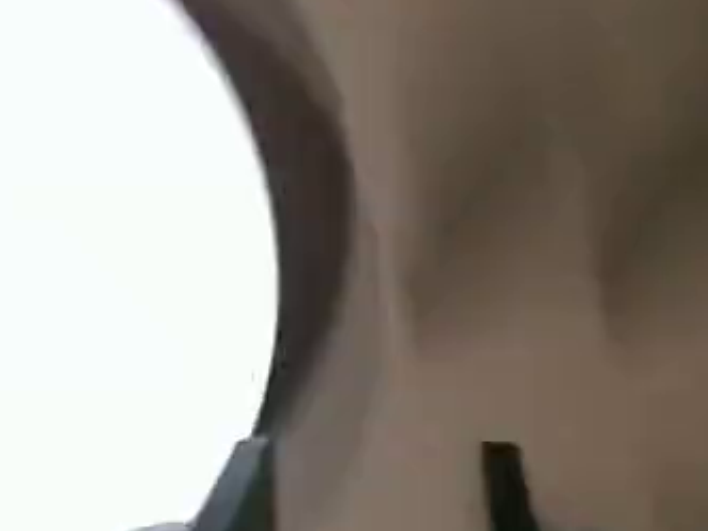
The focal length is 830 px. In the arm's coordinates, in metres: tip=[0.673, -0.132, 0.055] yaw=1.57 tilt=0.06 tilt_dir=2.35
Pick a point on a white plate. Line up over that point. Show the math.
White plate: pixel (7, 233)
Going straight down, the gripper lands at: (383, 397)
Offset right in the picture ≈ -0.087 m
Offset up in the picture ≈ 0.042 m
Picture right, in the arm's axes = (cos(yaw), sin(yaw)) = (cos(1.57), sin(1.57)) = (0.001, 1.000)
Picture up, in the arm's axes = (-sin(yaw), cos(yaw)) = (-1.000, 0.001)
Move = offset right · picture right + offset up · picture up = -0.087 · (0.001, 1.000) + 0.042 · (-1.000, 0.001) = (-0.042, -0.087) m
Goal = tip + move = (0.673, -0.132) + (-0.042, -0.087) = (0.631, -0.219) m
Length of the move = √((-0.042)² + (-0.087)²) = 0.097 m
Lined up to begin with (within 0.02 m)? 0.097 ≥ 0.02, so no
